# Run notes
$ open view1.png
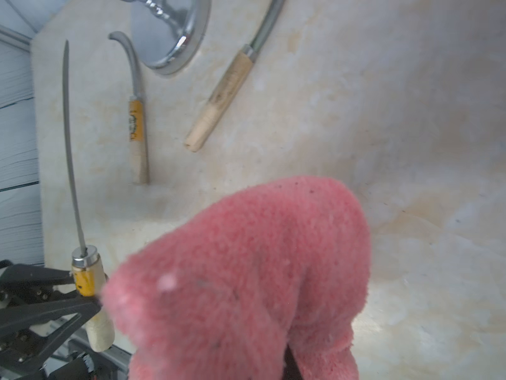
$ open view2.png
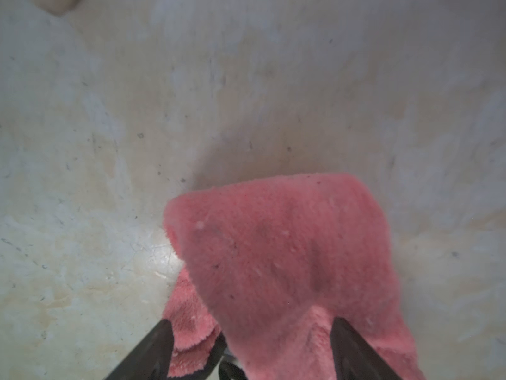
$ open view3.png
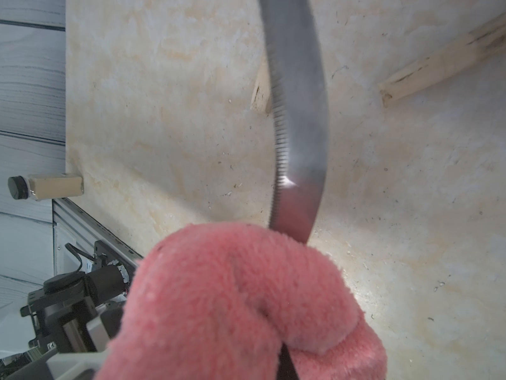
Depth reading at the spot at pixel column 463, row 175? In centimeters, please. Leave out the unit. 18.4
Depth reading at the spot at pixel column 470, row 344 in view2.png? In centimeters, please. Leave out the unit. 14.0
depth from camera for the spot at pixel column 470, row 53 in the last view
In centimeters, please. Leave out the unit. 16.4
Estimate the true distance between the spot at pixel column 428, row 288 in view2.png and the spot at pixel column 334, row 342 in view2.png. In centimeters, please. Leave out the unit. 9.3
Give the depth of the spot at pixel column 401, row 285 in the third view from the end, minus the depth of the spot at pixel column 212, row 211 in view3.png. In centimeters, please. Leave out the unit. -13.7
